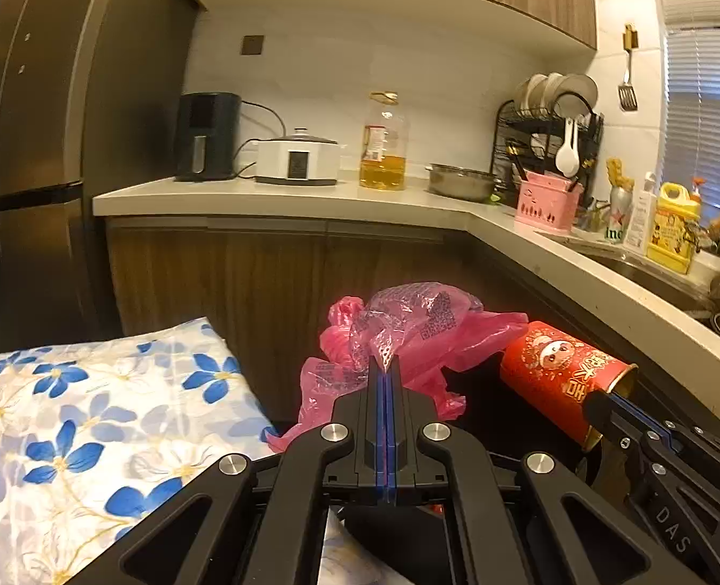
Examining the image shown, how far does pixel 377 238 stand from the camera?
31.22 inches

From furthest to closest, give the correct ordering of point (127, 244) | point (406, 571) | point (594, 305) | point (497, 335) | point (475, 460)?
point (127, 244) > point (594, 305) > point (406, 571) > point (497, 335) > point (475, 460)

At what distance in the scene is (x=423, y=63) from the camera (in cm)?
109.2

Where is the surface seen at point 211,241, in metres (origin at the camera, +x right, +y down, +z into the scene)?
(-0.363, -0.123, 0.743)

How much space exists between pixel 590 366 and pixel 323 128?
48.77 inches

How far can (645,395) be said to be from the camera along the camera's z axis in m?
0.272

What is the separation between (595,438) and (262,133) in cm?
130.8

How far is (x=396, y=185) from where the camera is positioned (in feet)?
3.507

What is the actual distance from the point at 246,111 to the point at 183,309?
31.12 inches

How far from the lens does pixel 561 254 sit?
446 millimetres

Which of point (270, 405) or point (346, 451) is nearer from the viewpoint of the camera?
point (346, 451)

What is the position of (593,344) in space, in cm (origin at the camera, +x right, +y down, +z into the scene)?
(32.9, 7.6, 38.1)

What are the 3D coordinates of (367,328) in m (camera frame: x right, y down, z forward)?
(0.003, 0.015, 0.137)

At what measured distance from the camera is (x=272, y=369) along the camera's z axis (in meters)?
0.903

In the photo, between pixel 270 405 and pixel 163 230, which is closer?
pixel 163 230

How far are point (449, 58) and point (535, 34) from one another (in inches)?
15.29

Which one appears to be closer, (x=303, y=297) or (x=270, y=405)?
(x=303, y=297)

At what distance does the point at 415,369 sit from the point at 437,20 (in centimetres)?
142.7

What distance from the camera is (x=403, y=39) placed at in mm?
1041

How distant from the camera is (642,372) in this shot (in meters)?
0.284

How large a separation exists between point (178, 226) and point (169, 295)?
0.192 meters

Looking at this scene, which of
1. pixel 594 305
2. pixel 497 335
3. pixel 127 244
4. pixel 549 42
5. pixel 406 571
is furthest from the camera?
pixel 549 42

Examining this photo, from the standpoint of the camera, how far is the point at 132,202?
2.164 feet
